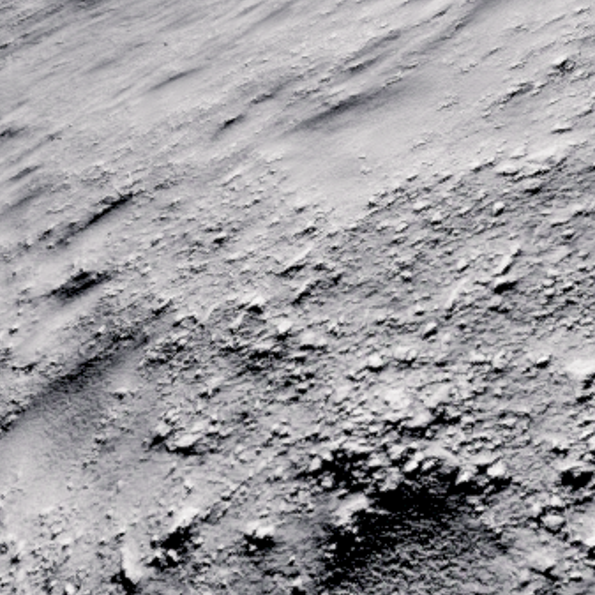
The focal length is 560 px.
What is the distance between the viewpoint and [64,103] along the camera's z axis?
9737 mm

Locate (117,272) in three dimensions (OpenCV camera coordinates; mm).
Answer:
(-1340, -205, 4184)

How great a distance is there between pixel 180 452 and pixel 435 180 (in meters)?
1.73

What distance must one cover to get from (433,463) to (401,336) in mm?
527

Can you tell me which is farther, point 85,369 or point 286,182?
point 286,182

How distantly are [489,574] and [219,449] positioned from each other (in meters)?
1.16

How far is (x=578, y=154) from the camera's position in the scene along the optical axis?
7.67 ft

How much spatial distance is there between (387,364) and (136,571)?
121 centimetres

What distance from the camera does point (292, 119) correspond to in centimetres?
455

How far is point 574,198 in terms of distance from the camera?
221cm

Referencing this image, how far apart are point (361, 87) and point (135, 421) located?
292cm

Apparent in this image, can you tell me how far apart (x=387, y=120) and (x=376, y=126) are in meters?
0.08

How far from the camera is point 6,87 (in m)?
13.7

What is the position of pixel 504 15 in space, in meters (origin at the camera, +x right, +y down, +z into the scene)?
(1.45, -1.98, 3.73)

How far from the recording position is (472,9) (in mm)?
4087

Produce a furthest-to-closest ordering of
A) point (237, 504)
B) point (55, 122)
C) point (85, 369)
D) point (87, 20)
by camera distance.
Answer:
1. point (87, 20)
2. point (55, 122)
3. point (85, 369)
4. point (237, 504)

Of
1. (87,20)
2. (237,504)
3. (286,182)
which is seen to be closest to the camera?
(237,504)

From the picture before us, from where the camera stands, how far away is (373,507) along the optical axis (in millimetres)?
1908

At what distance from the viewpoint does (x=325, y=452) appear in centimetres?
213

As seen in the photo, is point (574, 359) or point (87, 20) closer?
point (574, 359)

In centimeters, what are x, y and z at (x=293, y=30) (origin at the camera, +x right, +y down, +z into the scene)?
(-4, -316, 626)

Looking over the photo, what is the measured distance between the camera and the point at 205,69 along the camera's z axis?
690 cm

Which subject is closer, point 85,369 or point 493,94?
point 493,94
